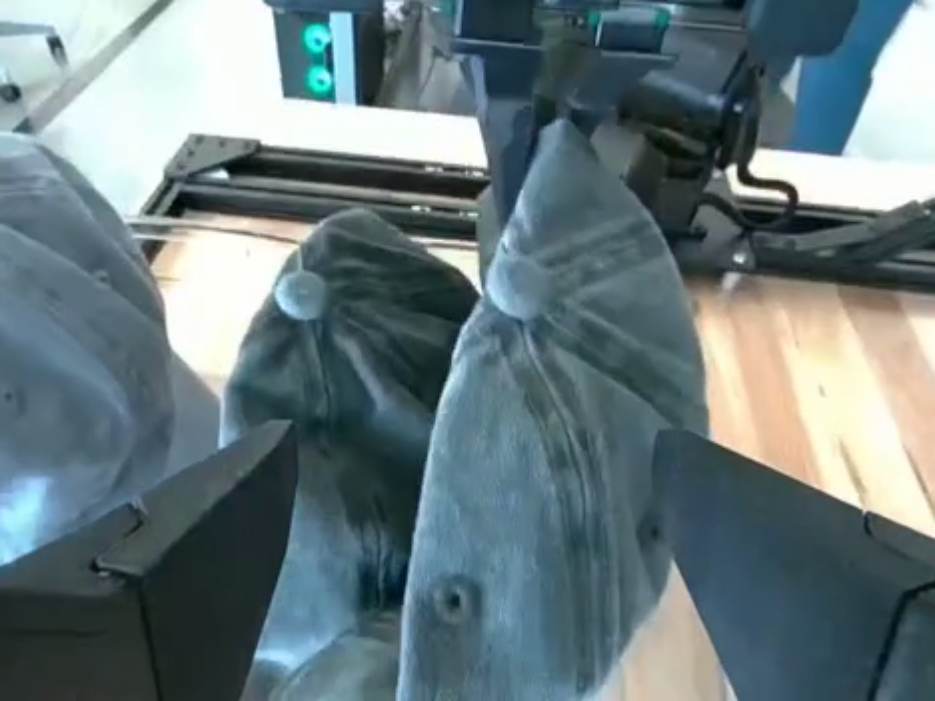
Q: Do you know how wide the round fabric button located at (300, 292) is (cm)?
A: 1.6 cm
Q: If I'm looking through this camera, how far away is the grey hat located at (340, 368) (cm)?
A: 19.5 cm
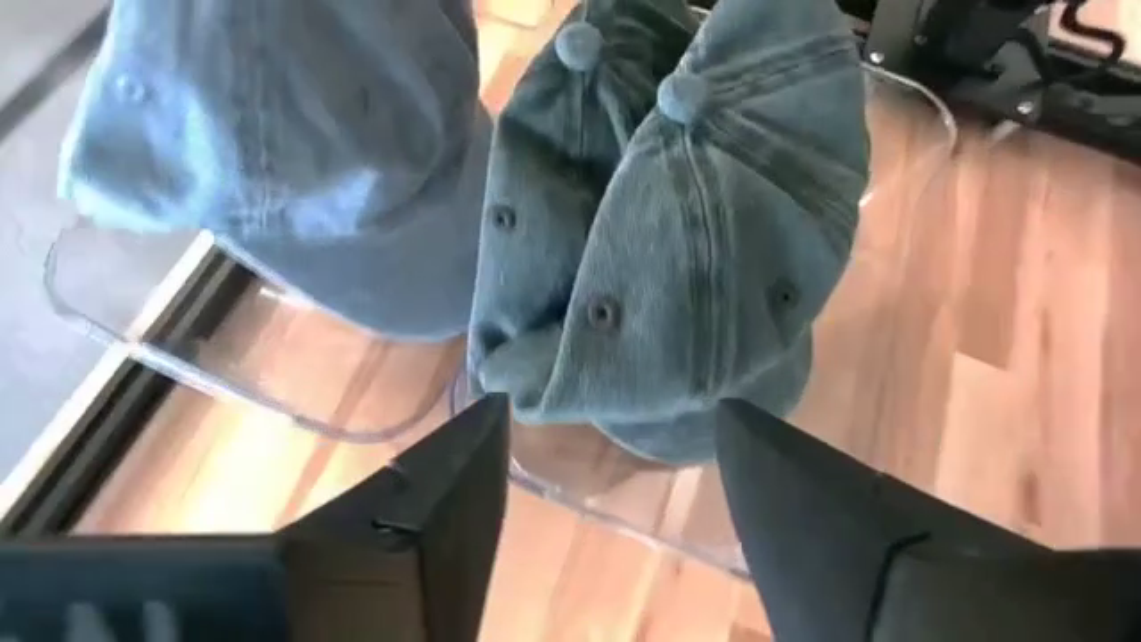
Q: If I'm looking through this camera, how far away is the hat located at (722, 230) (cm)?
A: 15.1 cm
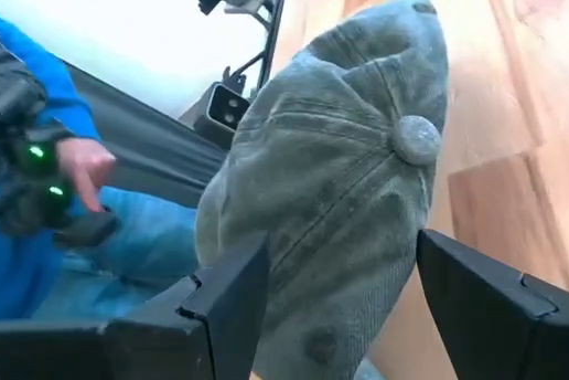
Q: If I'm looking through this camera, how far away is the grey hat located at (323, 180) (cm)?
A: 11.3 cm
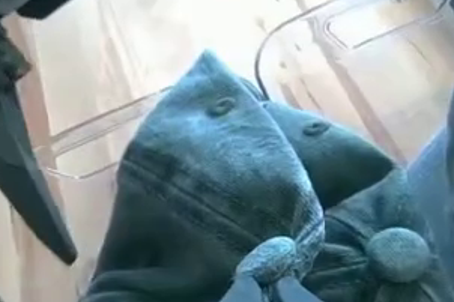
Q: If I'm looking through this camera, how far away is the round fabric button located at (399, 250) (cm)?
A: 13.4 cm
